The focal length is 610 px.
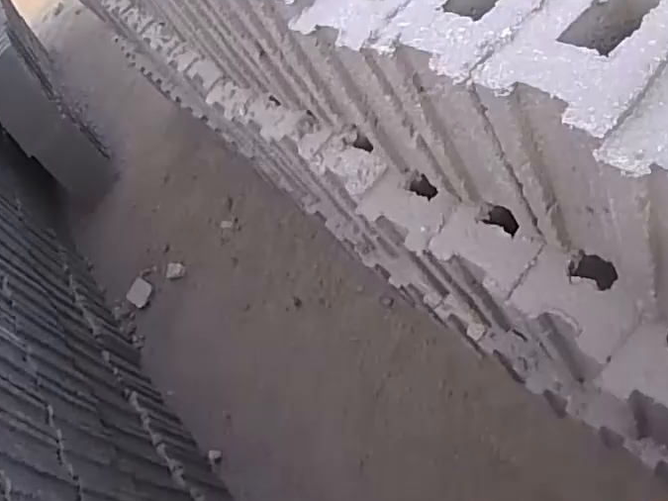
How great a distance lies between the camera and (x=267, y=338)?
5.899ft

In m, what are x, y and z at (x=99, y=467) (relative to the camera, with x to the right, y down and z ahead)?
(-0.538, 0.427, 1.175)

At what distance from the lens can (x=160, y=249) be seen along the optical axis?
2.32 m

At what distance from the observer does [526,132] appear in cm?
34.5

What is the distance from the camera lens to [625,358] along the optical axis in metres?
0.40

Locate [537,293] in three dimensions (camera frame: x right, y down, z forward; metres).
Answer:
(0.160, 0.034, 0.460)

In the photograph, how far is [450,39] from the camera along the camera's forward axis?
352 mm

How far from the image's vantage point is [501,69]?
0.32 metres

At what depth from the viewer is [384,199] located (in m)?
0.59

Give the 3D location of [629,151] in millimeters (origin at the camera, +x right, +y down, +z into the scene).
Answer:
(137, -48, 260)

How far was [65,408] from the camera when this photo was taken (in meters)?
1.25

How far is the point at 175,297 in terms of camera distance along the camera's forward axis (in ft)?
7.00
